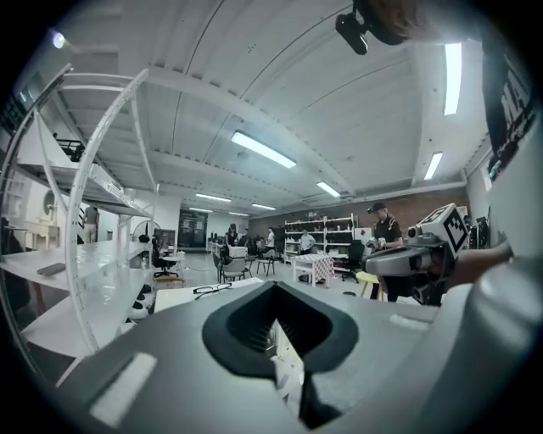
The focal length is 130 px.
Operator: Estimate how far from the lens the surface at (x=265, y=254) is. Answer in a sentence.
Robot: It's roughly 13.0 ft from the lens.
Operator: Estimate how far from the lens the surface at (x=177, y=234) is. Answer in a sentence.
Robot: It's roughly 14.3 ft from the lens.
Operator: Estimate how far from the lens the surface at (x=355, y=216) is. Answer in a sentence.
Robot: It's roughly 13.1 ft from the lens.
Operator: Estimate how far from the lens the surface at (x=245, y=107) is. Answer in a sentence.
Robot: It's roughly 4.3 ft from the lens.
